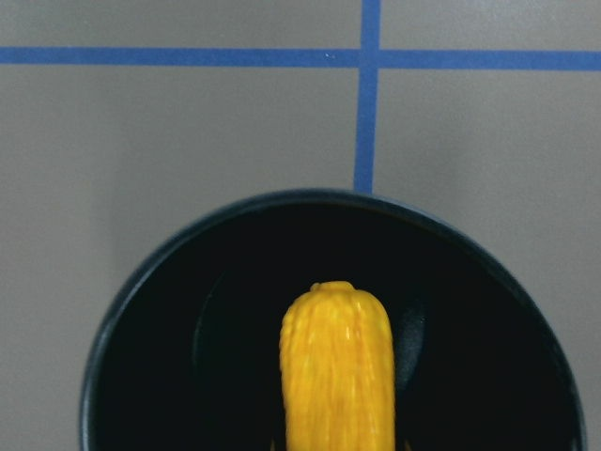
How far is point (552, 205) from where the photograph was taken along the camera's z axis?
0.223 meters

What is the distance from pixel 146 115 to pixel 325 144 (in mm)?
104

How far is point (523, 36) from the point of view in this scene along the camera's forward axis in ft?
0.733

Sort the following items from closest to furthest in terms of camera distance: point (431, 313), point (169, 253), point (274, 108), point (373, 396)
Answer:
point (373, 396) < point (169, 253) < point (431, 313) < point (274, 108)

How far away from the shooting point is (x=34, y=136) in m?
0.254

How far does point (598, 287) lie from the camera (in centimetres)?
22.0

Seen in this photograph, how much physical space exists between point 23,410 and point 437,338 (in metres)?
0.242

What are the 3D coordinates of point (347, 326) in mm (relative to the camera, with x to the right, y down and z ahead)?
(17, 36, 152)

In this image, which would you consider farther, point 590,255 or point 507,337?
point 590,255

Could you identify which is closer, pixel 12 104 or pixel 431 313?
pixel 431 313

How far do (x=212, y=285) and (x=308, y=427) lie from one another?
0.100 metres

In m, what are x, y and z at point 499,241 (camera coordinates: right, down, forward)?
(0.103, 0.009, 0.226)

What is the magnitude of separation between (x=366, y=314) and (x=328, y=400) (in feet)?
0.106

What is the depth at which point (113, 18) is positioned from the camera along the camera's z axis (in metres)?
0.248

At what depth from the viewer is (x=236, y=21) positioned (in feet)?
0.787

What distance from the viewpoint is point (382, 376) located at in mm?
150

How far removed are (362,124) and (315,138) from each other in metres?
0.026

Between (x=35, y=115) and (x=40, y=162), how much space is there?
0.091ft

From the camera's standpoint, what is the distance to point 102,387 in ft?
0.556

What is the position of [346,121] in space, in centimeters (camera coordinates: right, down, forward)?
(2.5, -5.5, 23.4)

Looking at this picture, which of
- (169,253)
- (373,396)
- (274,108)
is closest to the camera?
(373,396)

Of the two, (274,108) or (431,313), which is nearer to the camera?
(431,313)

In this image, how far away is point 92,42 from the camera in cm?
24.9
